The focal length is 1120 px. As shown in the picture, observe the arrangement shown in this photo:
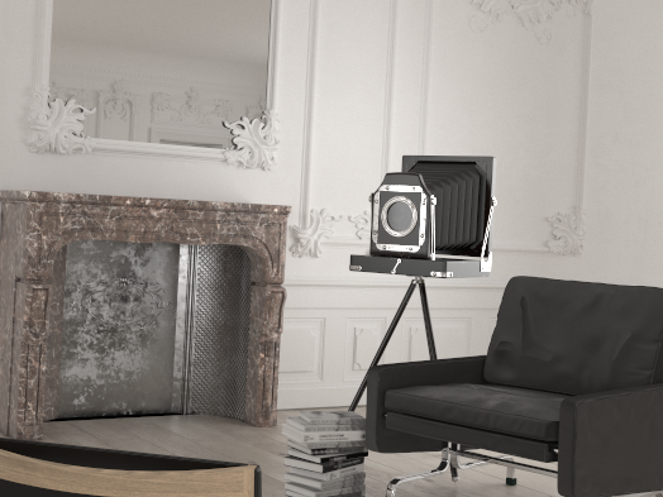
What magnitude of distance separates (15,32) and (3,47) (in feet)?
0.36

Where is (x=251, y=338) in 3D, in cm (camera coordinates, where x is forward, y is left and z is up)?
(633, 45, -51)

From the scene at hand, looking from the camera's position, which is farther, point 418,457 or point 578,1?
point 578,1

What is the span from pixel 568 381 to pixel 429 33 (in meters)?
3.24

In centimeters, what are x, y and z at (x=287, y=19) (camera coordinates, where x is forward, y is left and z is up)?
(674, 26, 139)

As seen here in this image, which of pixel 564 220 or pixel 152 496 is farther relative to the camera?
pixel 564 220

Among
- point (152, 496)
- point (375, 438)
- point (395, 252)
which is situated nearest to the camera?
point (152, 496)

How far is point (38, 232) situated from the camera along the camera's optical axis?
5511 millimetres

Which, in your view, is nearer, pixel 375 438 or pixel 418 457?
pixel 375 438

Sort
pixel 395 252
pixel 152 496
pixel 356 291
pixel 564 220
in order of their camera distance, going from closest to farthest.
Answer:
pixel 152 496 < pixel 395 252 < pixel 356 291 < pixel 564 220

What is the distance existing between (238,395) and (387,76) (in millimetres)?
2251

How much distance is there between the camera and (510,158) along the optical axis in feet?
25.4

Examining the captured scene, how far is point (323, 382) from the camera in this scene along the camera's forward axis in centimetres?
699

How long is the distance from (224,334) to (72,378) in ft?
2.93

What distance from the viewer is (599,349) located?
15.4 feet

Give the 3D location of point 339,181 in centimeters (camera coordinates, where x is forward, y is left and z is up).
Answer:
(699, -5, 42)

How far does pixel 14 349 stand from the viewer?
5.61m

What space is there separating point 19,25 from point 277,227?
1.76m

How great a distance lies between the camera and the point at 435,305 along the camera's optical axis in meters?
7.42

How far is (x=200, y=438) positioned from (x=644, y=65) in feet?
15.1

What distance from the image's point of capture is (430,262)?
16.7 ft

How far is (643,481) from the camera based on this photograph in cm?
432

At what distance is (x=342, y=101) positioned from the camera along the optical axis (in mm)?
6974
